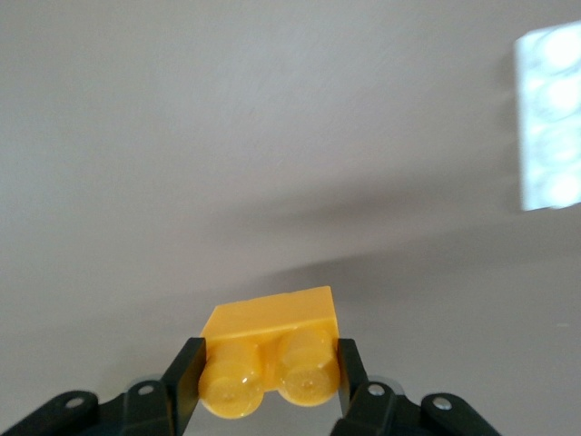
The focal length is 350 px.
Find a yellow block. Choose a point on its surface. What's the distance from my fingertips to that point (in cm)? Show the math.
Where the fingertips would meet: pixel (271, 355), depth ~ 16.4 cm
Yellow block: pixel (273, 342), depth ~ 15.5 cm
Forward = object depth - fingertip depth = 15.5 - 16.4 = -0.9 cm
Right of the fingertips ~ 0.2 cm
Down from the fingertips ~ -0.9 cm
Total distance = sqrt(forward**2 + right**2 + down**2) = sqrt((-0.9)**2 + 0.2**2 + (-0.9)**2) = 1.3 cm
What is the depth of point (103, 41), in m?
0.268
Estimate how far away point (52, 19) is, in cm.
26.7
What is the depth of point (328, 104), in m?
0.268
